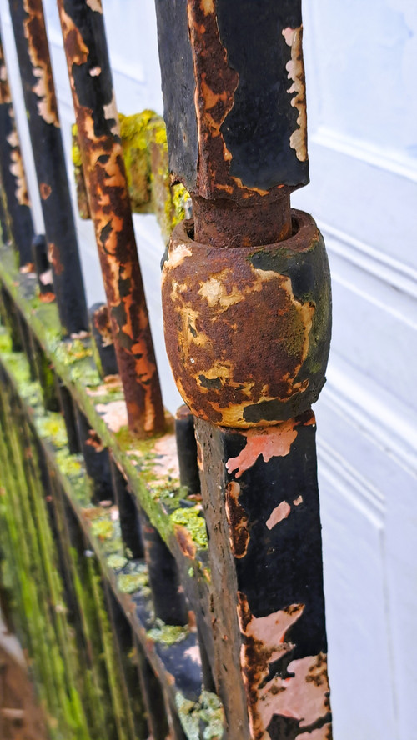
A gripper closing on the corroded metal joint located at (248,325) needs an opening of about 2 in.
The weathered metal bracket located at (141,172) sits 25 in from the camera.
